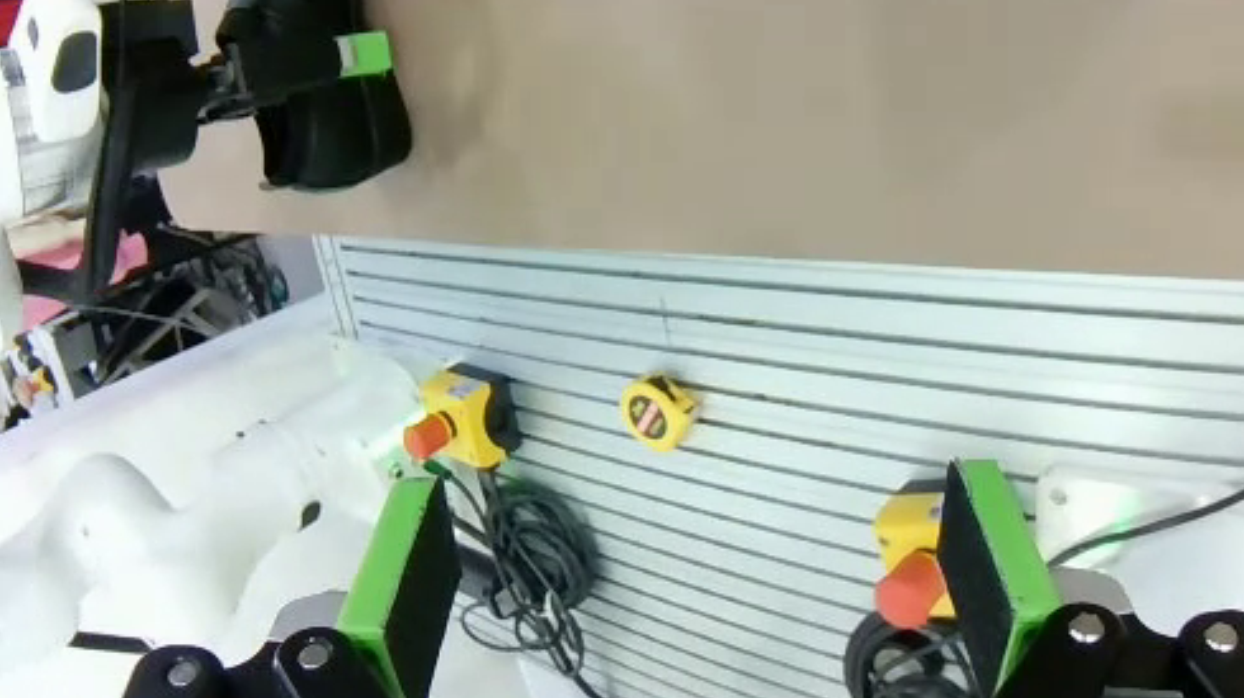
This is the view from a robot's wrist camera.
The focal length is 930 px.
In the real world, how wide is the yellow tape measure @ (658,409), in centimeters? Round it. 6
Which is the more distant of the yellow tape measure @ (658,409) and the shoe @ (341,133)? yellow tape measure
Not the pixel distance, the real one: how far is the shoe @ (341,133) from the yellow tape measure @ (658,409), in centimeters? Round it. 33
